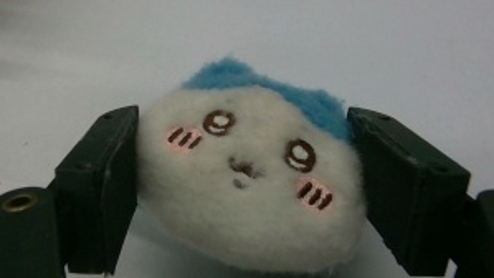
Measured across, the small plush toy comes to 0.054 m.
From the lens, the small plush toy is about 0.074 m away.
